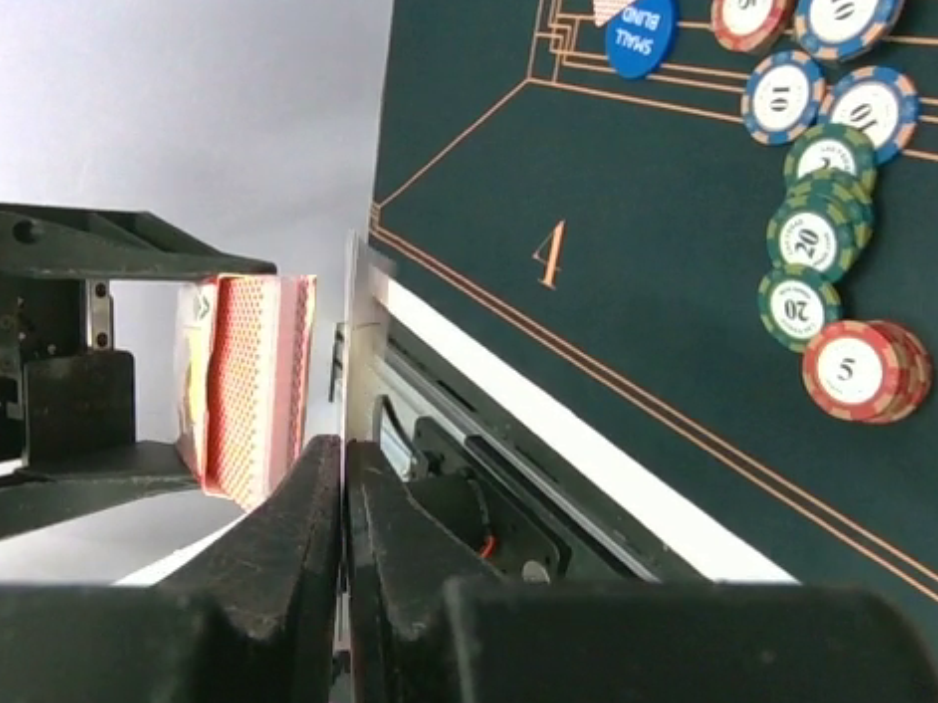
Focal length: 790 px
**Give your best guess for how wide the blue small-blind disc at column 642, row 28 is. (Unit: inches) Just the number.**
1.7

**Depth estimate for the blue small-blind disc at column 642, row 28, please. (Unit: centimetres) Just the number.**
41.3

